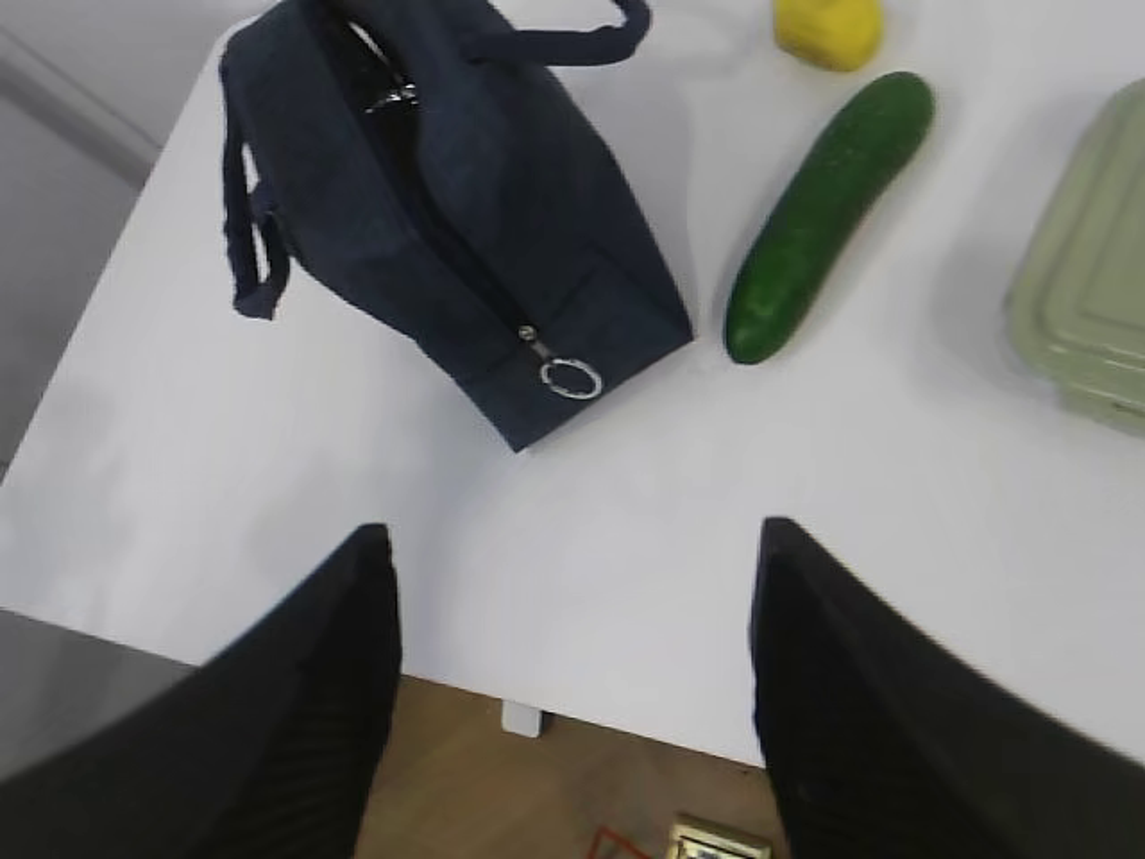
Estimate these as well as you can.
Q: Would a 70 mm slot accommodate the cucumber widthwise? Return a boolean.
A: True
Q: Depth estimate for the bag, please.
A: Around 357 mm.
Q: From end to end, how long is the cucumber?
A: Around 164 mm.
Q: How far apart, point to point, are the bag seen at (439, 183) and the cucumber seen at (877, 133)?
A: Around 220 mm.
